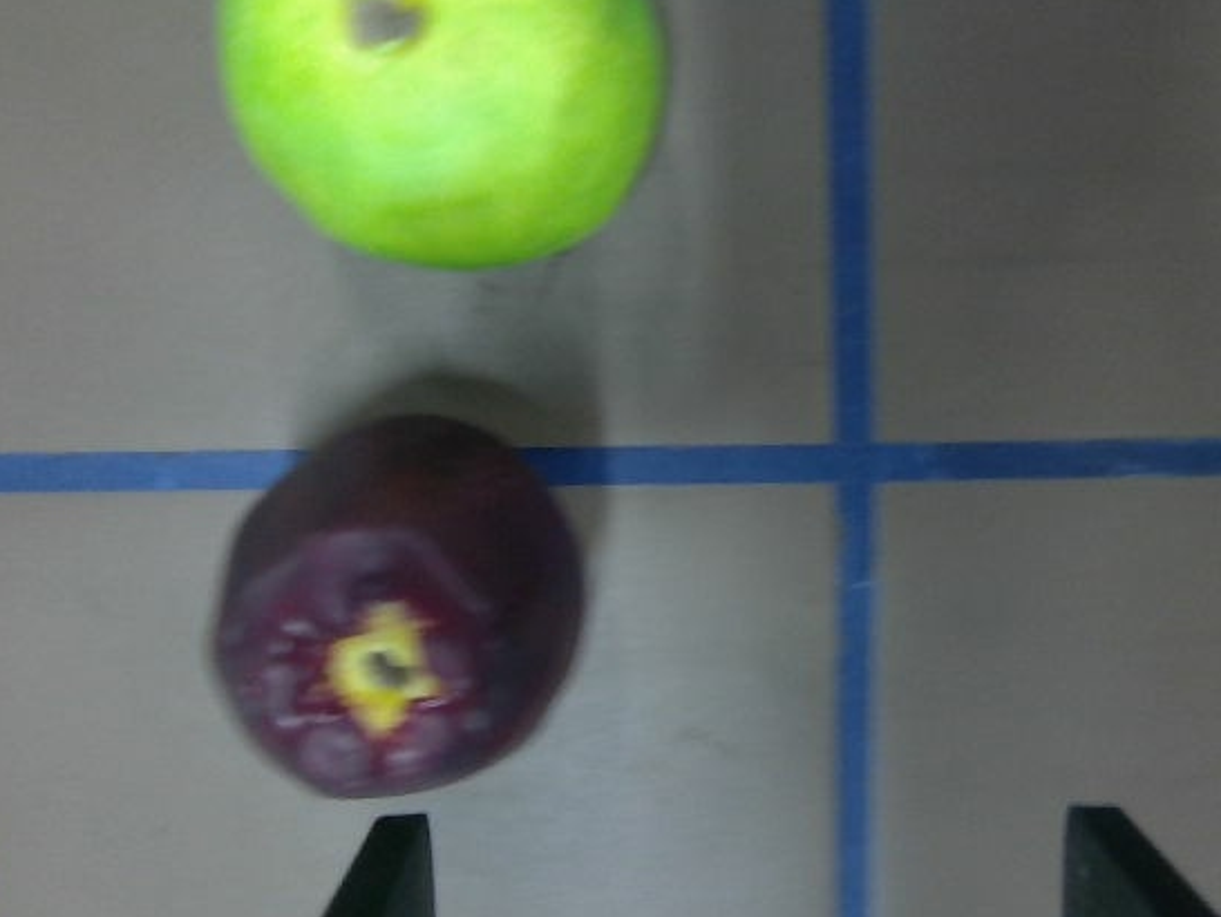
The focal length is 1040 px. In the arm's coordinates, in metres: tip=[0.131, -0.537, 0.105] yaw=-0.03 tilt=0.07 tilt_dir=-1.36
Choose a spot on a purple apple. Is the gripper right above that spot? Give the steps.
Purple apple: at (394, 645)
Going straight down, the gripper lands at: (705, 611)
Offset right in the picture ≈ -0.059 m
Offset up in the picture ≈ 0.022 m (measured in the arm's xy plane; from this camera angle, the point appears below the landing spot)
Picture right, in the arm's axes = (cos(yaw), sin(yaw)) = (cos(-0.03), sin(-0.03)) = (1.000, -0.030)
Picture up, in the arm's axes = (-sin(yaw), cos(yaw)) = (0.030, 1.000)
Move = offset right × picture right + offset up × picture up = -0.059 × (1.000, -0.030) + 0.022 × (0.030, 1.000) = (-0.058, 0.024) m
Goal = tip + move = (0.131, -0.537) + (-0.058, 0.024) = (0.073, -0.513) m
Length of the move = √((-0.058)² + 0.024²) = 0.063 m
Lined up (within 0.02 m)? 0.063 ≥ 0.02, so no
